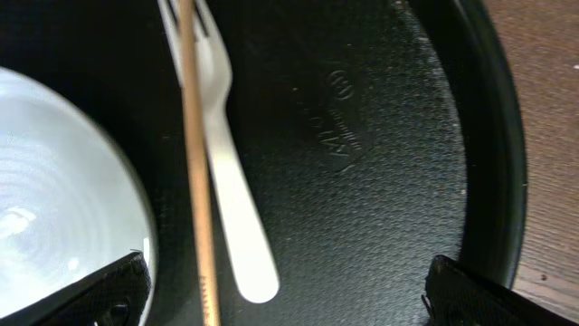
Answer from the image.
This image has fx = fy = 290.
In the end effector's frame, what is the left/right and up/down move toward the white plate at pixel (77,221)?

12.1 centimetres to the left / 3.0 centimetres down

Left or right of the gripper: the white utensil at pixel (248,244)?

left

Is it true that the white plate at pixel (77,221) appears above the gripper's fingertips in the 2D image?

yes

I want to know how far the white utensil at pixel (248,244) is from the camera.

roughly 15.4 centimetres

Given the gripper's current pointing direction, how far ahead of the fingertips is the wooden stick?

roughly 6.7 centimetres

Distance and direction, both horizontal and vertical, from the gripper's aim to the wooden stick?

4.6 centimetres to the left / 4.4 centimetres up

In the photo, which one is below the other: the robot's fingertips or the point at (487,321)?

the point at (487,321)

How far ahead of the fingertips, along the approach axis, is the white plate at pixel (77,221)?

roughly 6.6 centimetres

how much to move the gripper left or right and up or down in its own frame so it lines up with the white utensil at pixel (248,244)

2.0 centimetres to the left / 3.2 centimetres down

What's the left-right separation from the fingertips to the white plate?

12.1 centimetres to the left

